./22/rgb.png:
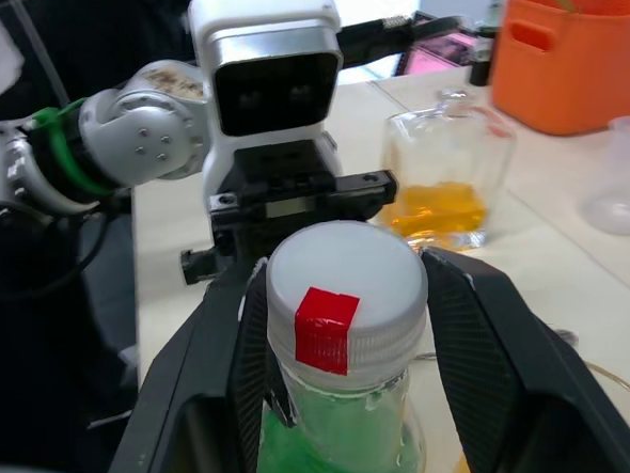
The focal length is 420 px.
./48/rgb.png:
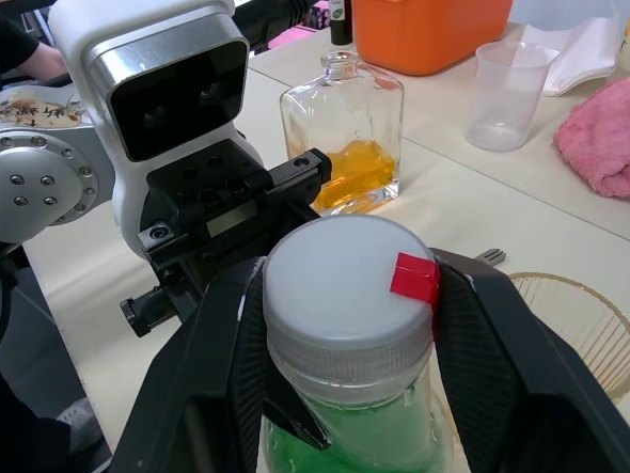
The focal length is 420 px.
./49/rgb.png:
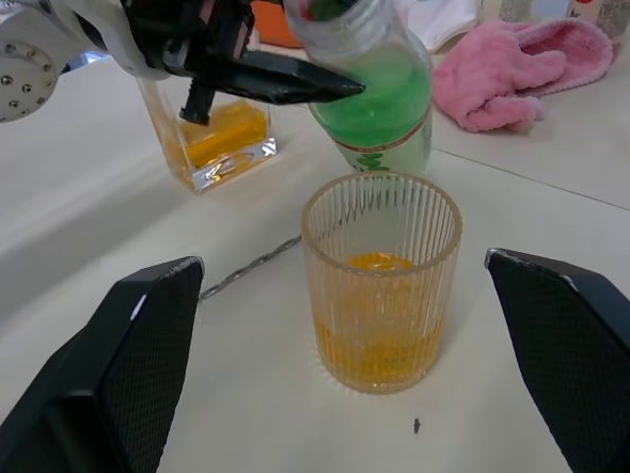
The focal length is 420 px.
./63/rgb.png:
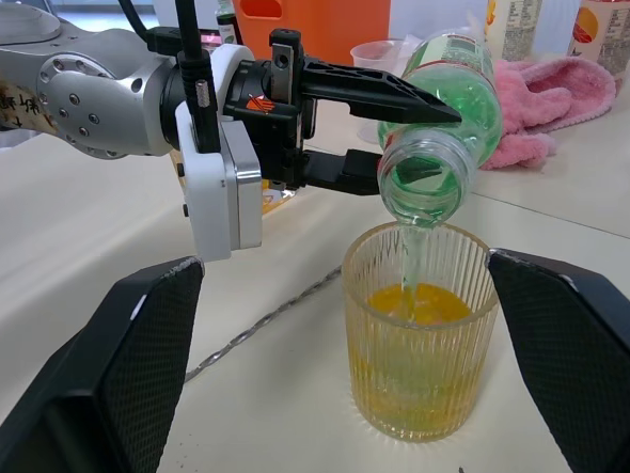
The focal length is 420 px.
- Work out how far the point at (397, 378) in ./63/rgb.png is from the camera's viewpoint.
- 187 millimeters.
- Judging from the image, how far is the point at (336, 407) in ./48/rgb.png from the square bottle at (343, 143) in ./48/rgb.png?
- Roughly 283 millimeters in a straight line.
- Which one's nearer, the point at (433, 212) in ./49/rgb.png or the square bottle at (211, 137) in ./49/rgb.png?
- The point at (433, 212) in ./49/rgb.png, it seems.
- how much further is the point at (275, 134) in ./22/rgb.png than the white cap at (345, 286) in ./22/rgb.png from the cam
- Depth difference is 69 millimeters.
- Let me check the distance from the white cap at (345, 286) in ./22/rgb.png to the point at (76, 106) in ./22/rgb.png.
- Around 218 millimeters, point to point.
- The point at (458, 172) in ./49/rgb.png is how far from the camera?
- Looks like 356 millimeters.
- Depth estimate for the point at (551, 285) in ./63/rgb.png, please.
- Somewhere near 77 millimeters.
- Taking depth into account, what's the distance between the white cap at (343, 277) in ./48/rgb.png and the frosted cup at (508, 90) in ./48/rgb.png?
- roughly 406 millimeters
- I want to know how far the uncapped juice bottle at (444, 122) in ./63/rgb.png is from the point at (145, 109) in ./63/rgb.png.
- About 138 millimeters apart.
